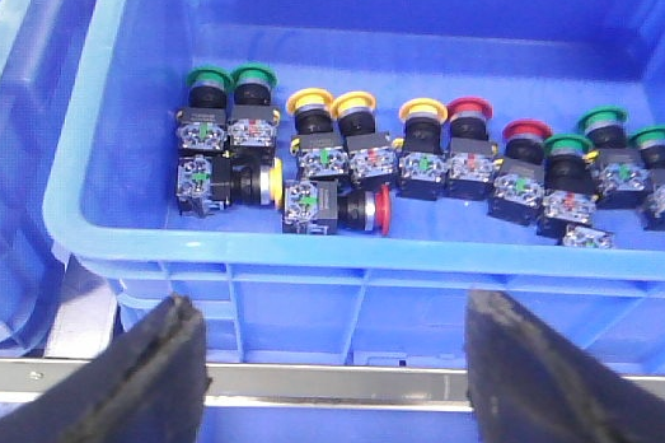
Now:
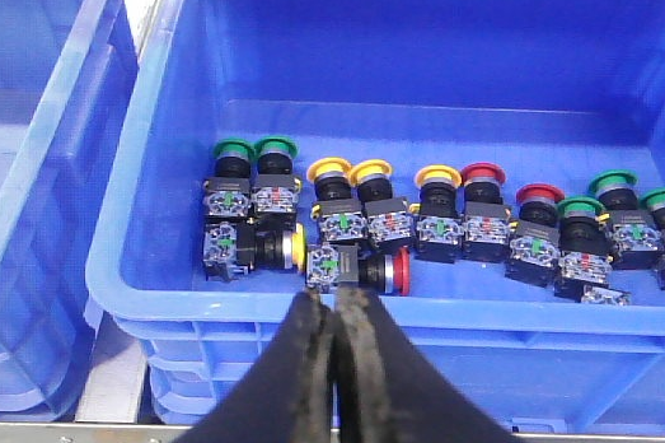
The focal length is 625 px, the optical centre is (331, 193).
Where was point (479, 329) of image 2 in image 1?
[459, 271]
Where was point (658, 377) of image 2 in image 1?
[637, 319]
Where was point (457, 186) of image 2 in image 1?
[442, 121]
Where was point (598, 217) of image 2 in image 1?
[585, 155]
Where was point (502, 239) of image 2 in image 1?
[487, 177]
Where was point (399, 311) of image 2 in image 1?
[379, 253]
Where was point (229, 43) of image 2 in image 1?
out of view
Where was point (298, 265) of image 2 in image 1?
[275, 201]
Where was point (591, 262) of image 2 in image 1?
[576, 202]
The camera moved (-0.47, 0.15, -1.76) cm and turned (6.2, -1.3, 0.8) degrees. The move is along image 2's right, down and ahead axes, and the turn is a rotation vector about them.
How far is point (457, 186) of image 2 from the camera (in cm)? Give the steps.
Same point in image 1: (442, 121)
Lens distortion: small
Without the rotation = (442, 121) rotated by (-6.2, 1.3, -0.8) degrees = (455, 187)
Shift in x = 455 - 457 = -2 px, too small to triangulate
Estimated depth ≈ 51.2 cm
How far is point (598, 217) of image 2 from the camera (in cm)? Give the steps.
Same point in image 1: (585, 155)
Lens distortion: small
Without the rotation = (585, 155) rotated by (-6.2, 1.3, -0.8) degrees = (601, 219)
Shift in x = 601 - 598 = 3 px, too small to triangulate
Estimated depth ≈ 49.7 cm
